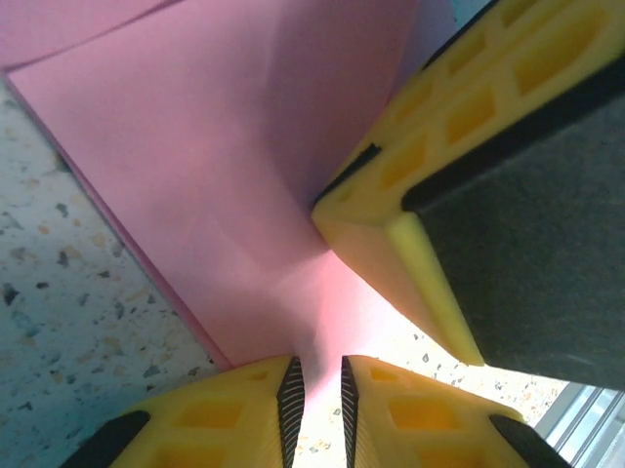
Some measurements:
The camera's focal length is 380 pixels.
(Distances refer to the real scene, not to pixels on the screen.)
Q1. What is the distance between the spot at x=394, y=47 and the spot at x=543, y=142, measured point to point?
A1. 65 millimetres or so.

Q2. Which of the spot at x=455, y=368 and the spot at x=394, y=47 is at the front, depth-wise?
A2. It's the spot at x=394, y=47.

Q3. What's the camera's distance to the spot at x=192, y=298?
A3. 76 millimetres, roughly.

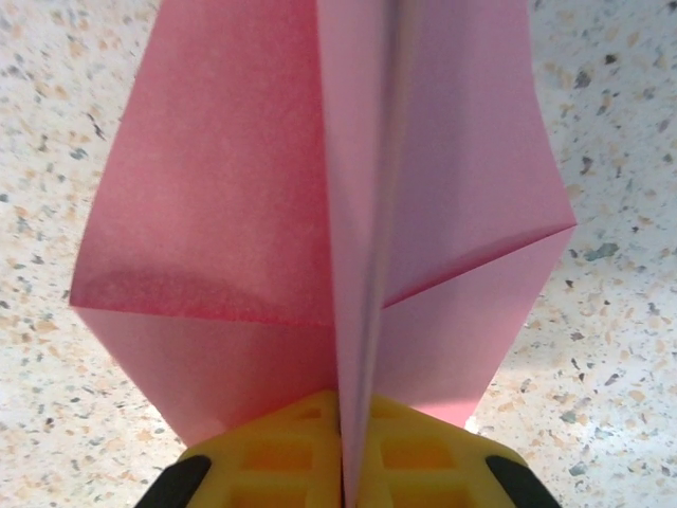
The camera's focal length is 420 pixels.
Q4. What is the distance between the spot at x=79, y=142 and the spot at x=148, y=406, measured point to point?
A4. 68 millimetres or so.

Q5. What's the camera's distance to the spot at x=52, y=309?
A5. 102 millimetres, roughly.

